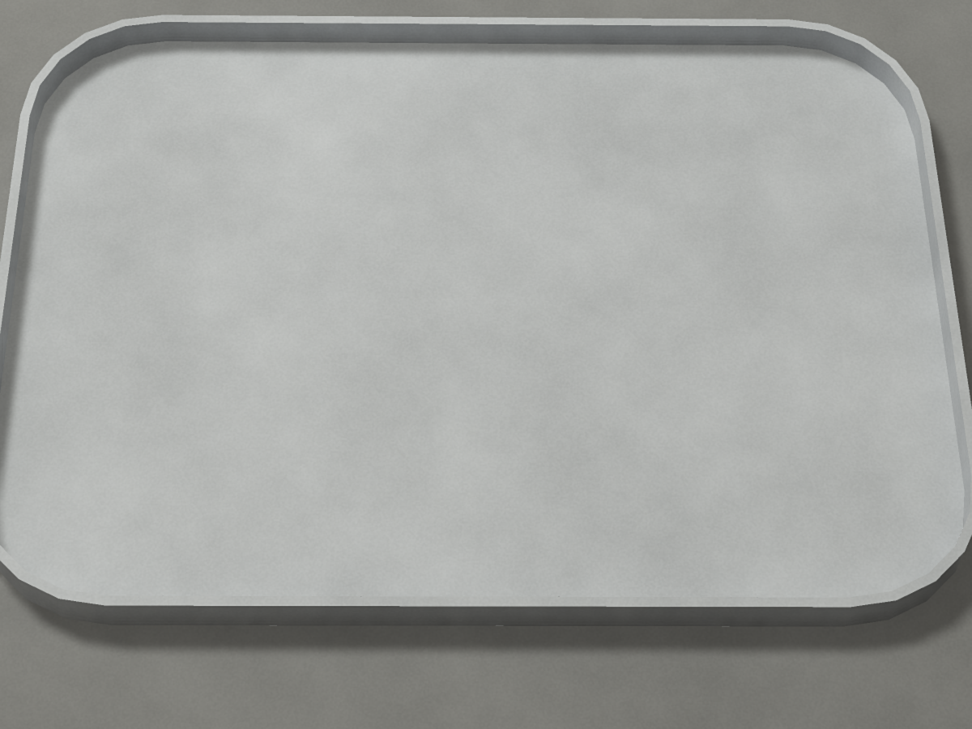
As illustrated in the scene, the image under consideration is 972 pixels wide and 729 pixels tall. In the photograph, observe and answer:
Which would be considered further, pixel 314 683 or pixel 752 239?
pixel 752 239

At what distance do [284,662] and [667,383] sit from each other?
0.465ft

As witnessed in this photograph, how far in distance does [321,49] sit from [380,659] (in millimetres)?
218

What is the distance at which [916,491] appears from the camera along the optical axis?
24.58 inches

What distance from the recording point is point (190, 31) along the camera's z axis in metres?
0.705

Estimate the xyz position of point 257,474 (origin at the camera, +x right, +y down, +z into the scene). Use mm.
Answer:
(-66, 32, 623)

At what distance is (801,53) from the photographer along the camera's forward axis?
2.334 ft

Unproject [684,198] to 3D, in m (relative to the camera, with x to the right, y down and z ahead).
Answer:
(0.062, -0.052, 0.679)

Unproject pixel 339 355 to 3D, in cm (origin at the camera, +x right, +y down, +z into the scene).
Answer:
(-4.4, -0.3, 64.6)

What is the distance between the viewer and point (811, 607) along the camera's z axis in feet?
1.949

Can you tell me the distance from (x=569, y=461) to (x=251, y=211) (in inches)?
5.20

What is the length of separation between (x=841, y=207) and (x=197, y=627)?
241 millimetres

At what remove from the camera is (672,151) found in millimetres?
689

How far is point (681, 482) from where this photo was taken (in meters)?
0.625

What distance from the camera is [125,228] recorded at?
2.195 feet

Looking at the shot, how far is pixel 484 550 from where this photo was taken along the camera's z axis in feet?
2.007

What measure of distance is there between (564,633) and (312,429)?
0.318 feet

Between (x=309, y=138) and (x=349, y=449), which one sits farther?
(x=309, y=138)

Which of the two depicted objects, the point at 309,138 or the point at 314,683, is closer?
the point at 314,683

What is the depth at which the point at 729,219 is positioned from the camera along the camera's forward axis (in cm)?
67.5

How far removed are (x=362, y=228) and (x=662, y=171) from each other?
98mm
